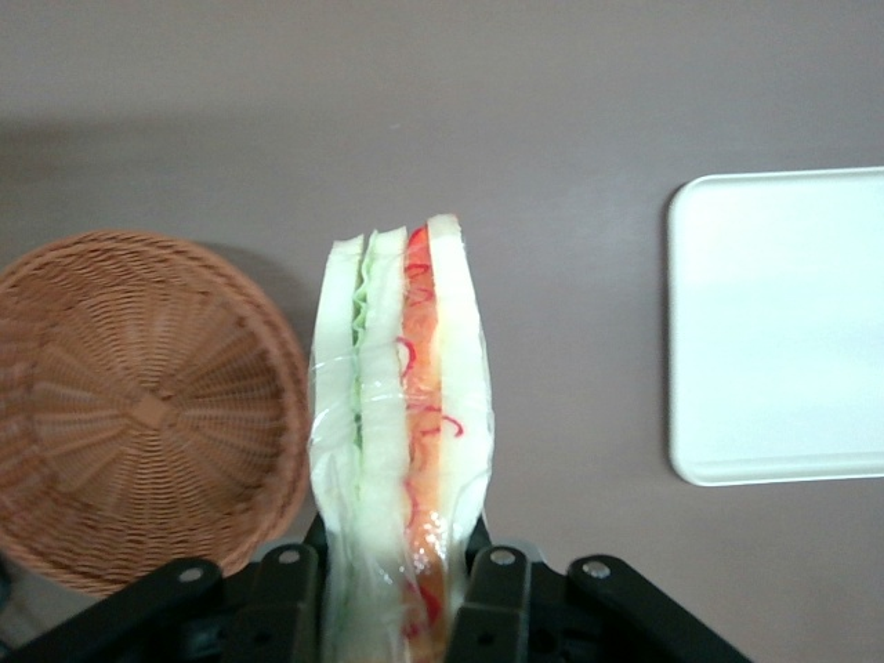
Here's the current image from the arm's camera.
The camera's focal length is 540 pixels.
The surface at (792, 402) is 0 millimeters above the work surface.
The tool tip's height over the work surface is 302 millimeters.
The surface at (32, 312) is 32 millimeters above the work surface.
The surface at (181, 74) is 0 millimeters above the work surface.
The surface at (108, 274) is 27 millimeters above the work surface.
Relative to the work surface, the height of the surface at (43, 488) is 23 millimeters.
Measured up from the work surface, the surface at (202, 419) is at 17 millimeters.
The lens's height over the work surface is 459 millimeters.
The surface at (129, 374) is 18 millimeters above the work surface.
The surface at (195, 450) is 16 millimeters above the work surface.
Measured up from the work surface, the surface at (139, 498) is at 15 millimeters.
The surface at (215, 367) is 18 millimeters above the work surface.
